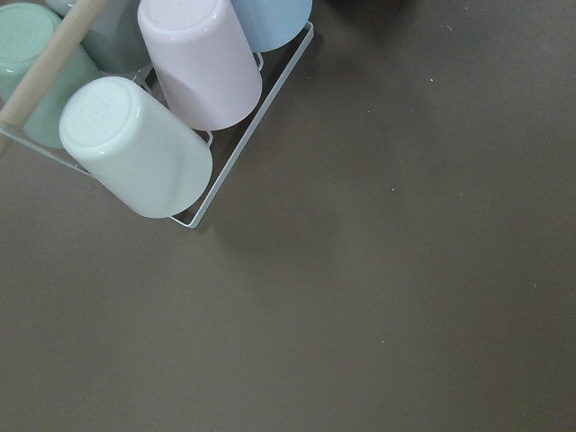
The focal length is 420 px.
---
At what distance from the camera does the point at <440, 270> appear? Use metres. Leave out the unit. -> 0.363
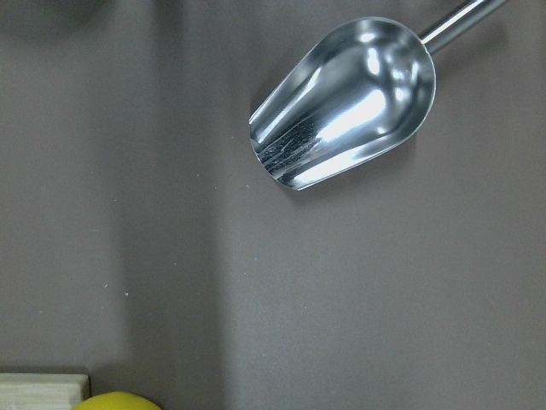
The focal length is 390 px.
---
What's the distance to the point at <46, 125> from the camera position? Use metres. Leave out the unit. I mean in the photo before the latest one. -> 0.291
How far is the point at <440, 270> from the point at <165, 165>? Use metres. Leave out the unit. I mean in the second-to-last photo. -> 0.244
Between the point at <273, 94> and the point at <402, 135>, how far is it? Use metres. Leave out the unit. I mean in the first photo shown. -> 0.127
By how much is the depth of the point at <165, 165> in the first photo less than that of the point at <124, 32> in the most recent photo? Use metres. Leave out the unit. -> 0.062
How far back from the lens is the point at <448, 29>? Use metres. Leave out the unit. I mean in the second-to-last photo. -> 0.394
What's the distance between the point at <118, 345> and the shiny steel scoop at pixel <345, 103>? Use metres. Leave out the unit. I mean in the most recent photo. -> 0.289
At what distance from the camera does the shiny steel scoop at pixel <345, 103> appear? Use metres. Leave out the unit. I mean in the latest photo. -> 0.313
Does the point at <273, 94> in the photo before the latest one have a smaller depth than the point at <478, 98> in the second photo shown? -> No
